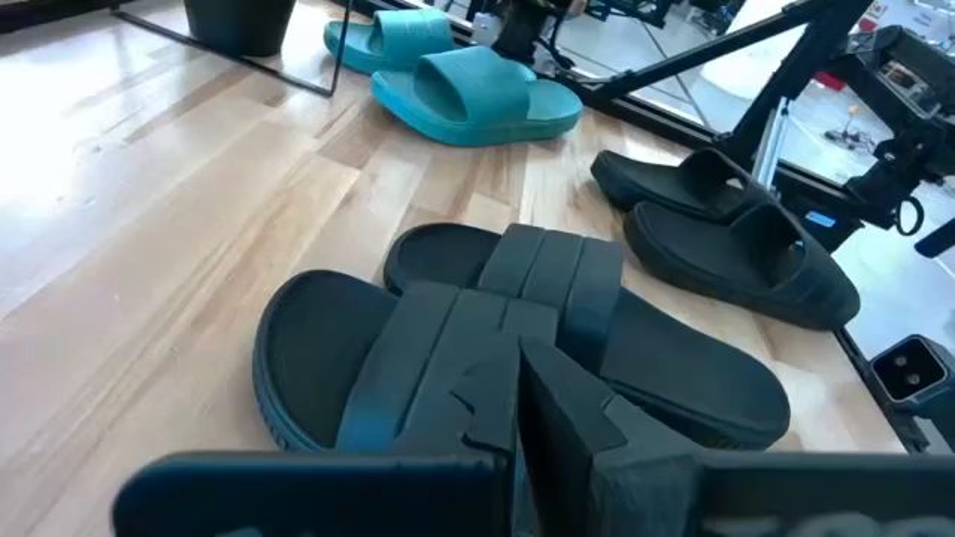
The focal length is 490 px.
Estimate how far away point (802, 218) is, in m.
0.77
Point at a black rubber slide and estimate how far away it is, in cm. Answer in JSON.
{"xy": [751, 261], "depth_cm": 44.6}
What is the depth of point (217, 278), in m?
0.27
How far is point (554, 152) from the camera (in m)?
0.54
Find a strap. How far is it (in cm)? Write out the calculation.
Location: (466, 73)
Edges: (417, 85), (525, 85)
Span in pixels = 525 - 417 = 108 px
Physical span ~ 10.9 cm
Depth = focal length * physical span / span in pixels = 490 * 10.9 / 108 = 49.5 cm
